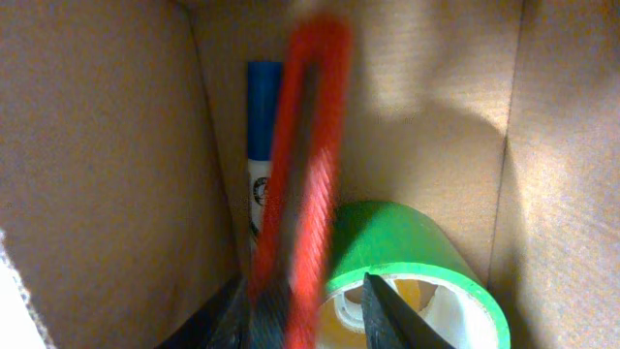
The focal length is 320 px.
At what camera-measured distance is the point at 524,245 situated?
0.137 m

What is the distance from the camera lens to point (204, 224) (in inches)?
4.66

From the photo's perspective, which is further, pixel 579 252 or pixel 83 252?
pixel 579 252

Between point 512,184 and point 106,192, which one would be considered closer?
point 106,192

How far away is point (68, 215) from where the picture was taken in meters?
0.057

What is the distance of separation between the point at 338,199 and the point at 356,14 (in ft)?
0.261

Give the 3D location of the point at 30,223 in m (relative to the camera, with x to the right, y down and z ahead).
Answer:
(-0.044, 0.008, 0.050)

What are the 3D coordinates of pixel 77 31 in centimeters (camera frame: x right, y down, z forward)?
(-4.6, -2.9, 6.3)

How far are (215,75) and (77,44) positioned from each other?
6.9 cm

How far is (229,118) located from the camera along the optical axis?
13.6 cm

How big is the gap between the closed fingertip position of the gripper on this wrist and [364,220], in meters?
0.048

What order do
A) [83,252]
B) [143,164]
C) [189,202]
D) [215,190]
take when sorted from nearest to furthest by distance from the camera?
[83,252]
[143,164]
[189,202]
[215,190]

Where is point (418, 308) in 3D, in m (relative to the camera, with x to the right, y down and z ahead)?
(0.061, 0.074, 0.171)

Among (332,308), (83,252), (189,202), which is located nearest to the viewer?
(83,252)

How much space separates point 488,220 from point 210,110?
0.142 meters

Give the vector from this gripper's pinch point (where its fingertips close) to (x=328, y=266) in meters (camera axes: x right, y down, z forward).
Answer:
(0.008, -0.002, 0.017)

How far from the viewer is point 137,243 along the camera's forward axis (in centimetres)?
7.6

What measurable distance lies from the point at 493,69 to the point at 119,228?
0.482 ft

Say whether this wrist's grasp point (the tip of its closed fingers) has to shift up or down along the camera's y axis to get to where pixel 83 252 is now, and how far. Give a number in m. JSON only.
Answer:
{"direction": "up", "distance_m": 0.020}

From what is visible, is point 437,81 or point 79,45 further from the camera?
point 437,81

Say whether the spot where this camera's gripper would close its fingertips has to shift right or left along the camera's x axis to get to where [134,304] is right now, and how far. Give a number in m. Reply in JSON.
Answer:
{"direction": "left", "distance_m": 0.041}

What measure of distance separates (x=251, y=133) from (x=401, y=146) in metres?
0.067

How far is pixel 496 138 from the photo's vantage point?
142 mm

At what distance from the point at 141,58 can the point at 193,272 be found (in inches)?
2.70

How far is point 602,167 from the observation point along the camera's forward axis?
0.097 m

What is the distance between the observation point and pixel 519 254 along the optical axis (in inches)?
5.55

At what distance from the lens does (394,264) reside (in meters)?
0.105
